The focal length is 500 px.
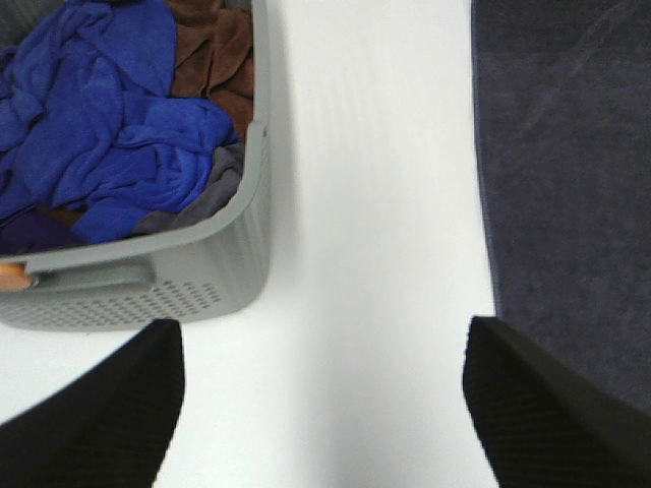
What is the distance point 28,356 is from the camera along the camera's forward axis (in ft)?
1.364

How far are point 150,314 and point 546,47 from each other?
498mm

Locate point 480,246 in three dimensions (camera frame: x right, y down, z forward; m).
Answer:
(0.144, 0.023, 0.463)

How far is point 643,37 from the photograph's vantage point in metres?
0.569

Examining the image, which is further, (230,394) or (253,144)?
(230,394)

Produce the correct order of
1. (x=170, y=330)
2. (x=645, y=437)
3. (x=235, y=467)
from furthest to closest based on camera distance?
(x=235, y=467) → (x=170, y=330) → (x=645, y=437)

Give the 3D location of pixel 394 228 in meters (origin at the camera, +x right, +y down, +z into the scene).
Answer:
(0.066, 0.006, 0.470)

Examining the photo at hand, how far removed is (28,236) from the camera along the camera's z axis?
0.429 meters

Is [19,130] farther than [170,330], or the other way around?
[19,130]

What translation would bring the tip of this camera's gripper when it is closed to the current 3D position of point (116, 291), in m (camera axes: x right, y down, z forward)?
(-0.126, 0.011, 0.187)

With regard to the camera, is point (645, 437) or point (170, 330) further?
point (170, 330)

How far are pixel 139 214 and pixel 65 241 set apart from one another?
0.066 metres

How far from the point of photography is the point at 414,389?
0.407 meters

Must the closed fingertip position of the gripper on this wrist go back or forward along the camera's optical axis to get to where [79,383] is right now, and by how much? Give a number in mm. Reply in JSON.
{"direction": "back", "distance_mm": 34}

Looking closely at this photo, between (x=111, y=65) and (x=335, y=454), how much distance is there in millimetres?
381

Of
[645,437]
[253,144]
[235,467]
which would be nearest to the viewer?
[645,437]

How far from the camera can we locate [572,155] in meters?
0.507

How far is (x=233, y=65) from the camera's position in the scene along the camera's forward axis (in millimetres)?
486

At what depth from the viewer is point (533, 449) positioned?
89 millimetres

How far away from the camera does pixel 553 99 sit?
535 mm

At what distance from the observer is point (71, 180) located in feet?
1.384

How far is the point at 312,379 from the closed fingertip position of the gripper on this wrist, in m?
0.305

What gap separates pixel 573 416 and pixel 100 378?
0.078 meters

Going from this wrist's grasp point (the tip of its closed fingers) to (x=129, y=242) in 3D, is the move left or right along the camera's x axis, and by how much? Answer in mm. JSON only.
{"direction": "left", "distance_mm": 97}

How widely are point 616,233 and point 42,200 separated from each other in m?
0.512

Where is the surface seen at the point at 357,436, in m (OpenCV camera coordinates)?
(0.026, 0.167, 0.392)
